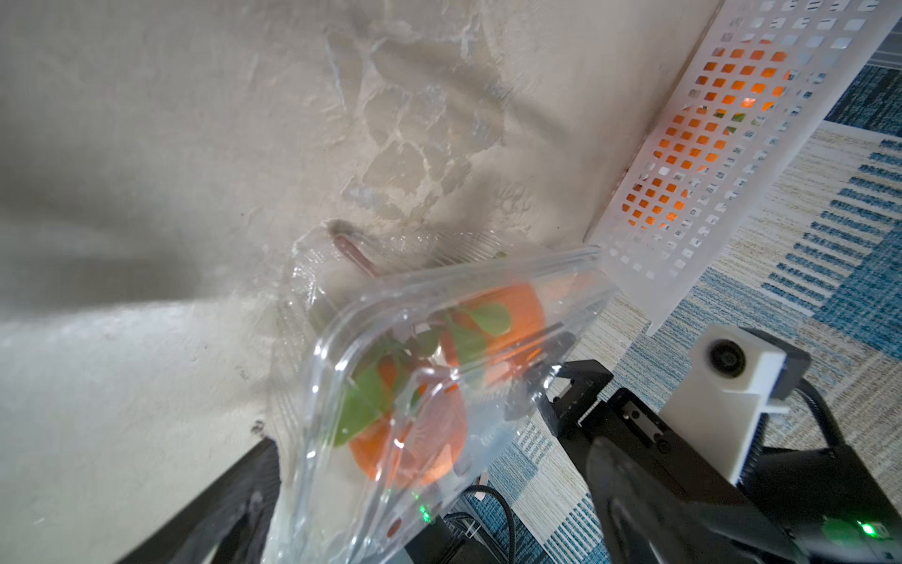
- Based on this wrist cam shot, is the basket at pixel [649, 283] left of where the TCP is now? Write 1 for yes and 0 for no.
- 0
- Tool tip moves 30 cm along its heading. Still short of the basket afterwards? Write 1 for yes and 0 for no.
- 0
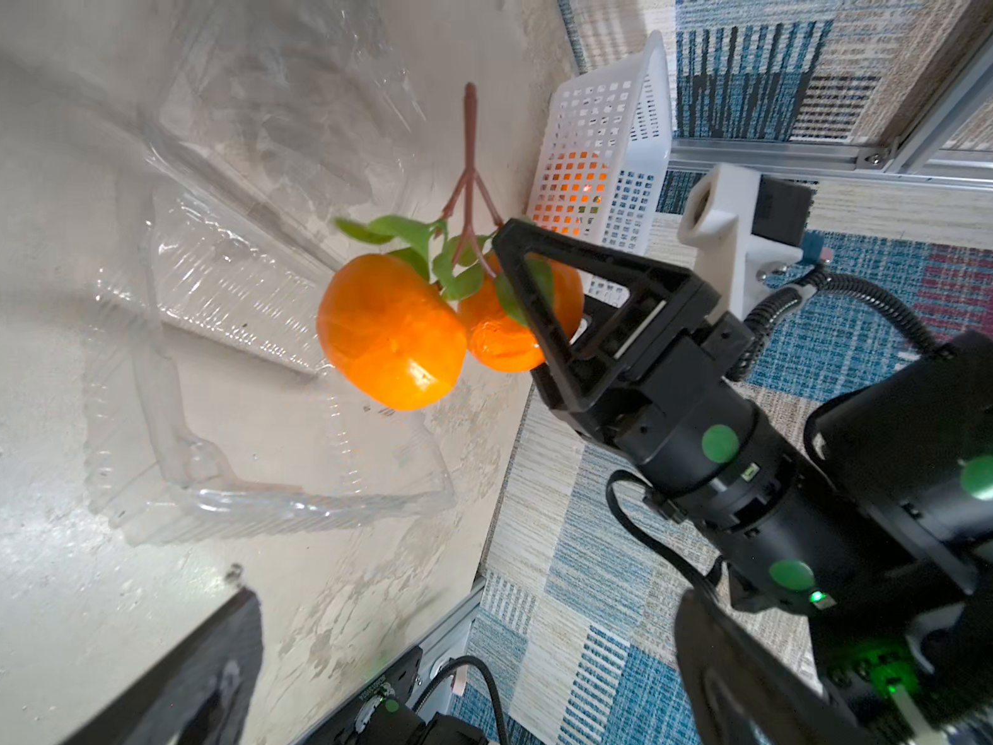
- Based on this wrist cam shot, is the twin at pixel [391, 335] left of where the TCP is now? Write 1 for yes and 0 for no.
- 1
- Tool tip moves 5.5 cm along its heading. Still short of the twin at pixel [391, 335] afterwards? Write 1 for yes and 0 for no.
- 1
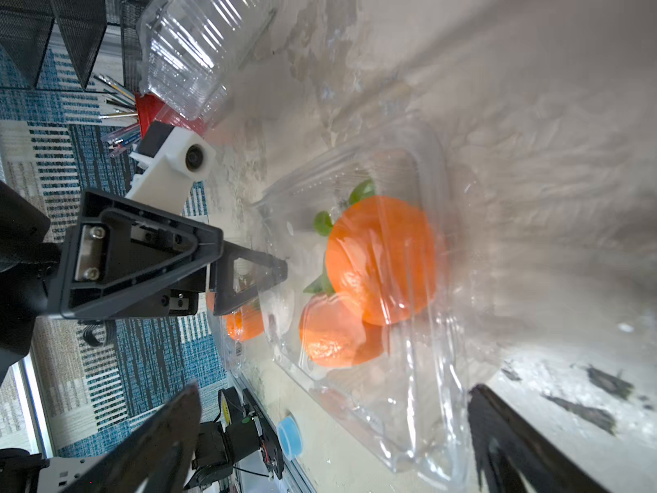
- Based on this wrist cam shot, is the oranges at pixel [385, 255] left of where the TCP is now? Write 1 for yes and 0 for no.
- 0
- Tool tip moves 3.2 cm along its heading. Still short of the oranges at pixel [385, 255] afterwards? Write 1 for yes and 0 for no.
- 1
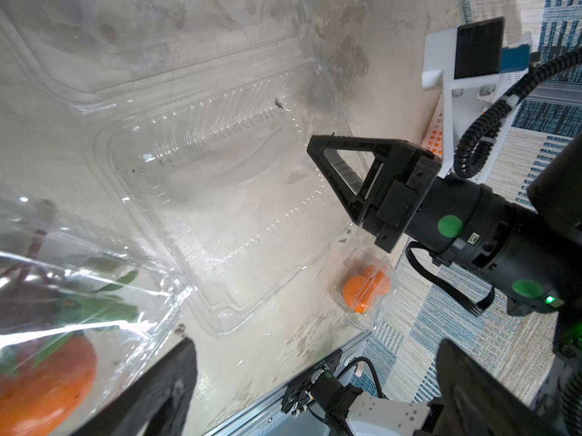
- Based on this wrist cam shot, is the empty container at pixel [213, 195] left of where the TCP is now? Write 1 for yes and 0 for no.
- 1
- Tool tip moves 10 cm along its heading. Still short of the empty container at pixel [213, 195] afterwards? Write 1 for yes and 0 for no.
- 1
